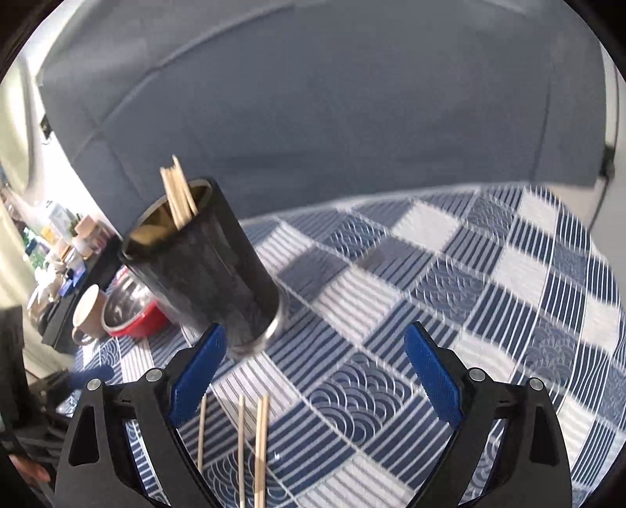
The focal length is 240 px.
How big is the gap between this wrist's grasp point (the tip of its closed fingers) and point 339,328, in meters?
0.118

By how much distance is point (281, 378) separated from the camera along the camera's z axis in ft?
0.711

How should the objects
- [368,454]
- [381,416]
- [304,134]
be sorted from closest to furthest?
[368,454]
[381,416]
[304,134]

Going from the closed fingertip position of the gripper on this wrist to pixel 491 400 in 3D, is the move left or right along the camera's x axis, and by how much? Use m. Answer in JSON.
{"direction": "right", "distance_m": 0.055}

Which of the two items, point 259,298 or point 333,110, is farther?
point 333,110

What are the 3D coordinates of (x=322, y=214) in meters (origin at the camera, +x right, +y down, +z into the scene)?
(0.016, -0.073, 0.373)

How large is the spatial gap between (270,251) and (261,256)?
0.015m

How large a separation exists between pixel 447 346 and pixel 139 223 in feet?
1.049

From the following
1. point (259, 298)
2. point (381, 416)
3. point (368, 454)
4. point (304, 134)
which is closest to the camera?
point (368, 454)

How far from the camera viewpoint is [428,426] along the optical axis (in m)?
0.148

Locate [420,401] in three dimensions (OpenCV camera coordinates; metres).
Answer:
(0.093, 0.121, 0.166)

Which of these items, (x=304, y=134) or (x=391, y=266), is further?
(x=304, y=134)

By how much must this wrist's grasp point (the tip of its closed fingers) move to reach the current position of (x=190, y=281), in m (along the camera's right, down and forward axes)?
(-0.091, -0.021, 0.034)

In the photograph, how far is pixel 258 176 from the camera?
1.143 ft

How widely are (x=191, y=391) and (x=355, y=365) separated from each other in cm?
16.9

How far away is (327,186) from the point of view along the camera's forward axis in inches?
14.00

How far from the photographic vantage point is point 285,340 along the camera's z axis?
0.246 meters

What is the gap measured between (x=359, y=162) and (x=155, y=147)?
33.2cm

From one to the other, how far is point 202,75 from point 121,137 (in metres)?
0.203

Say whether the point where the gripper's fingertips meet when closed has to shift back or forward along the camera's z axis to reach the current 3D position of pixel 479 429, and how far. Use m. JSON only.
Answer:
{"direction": "back", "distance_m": 0.088}

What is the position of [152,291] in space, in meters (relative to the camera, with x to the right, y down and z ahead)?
(-0.130, 0.025, 0.164)

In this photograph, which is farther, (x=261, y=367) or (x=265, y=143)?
(x=265, y=143)

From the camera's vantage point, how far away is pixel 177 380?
0.066 m

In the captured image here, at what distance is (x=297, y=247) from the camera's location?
0.339 meters

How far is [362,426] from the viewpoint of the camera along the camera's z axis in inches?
6.52

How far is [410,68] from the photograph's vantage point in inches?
8.00

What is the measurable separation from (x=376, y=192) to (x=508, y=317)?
259 millimetres
